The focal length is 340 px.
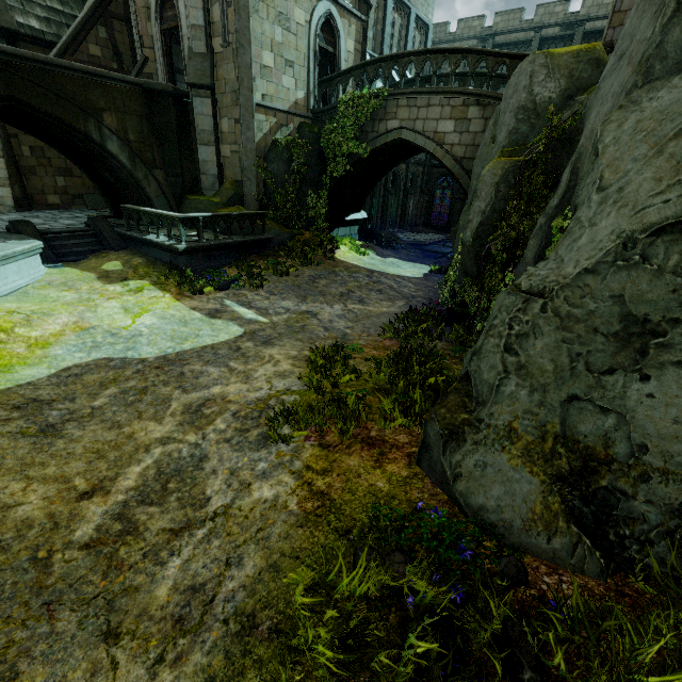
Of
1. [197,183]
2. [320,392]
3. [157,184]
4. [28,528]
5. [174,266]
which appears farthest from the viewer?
[197,183]

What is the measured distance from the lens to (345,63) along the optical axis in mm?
16516

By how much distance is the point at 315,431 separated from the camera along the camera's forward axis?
5.02 metres

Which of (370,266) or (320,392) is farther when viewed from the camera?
(370,266)

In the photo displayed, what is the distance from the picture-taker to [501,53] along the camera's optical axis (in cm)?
1112

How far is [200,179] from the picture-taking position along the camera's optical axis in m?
14.6

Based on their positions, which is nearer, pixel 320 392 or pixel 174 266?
pixel 320 392

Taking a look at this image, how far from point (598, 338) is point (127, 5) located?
2555cm

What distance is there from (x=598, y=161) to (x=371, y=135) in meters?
12.6

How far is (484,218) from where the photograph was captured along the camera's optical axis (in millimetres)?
8898

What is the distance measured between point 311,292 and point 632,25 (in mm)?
8997

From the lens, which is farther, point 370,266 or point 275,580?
point 370,266

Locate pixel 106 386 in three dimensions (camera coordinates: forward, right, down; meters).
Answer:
(6.11, -4.21, 0.81)

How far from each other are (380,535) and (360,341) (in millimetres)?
5781

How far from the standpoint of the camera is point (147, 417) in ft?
18.1

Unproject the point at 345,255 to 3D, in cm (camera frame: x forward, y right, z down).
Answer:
(1565, 22, -394)

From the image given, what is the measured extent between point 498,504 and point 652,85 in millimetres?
4493

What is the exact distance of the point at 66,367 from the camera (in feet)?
21.0

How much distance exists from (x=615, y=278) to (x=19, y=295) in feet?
40.7

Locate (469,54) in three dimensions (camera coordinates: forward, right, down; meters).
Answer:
(11.70, 4.41, -9.82)

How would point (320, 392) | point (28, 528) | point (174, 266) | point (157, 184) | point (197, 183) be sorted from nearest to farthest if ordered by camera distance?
point (28, 528) → point (320, 392) → point (174, 266) → point (157, 184) → point (197, 183)

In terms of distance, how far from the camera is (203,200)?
13.9m

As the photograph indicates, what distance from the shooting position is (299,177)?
15.0 metres
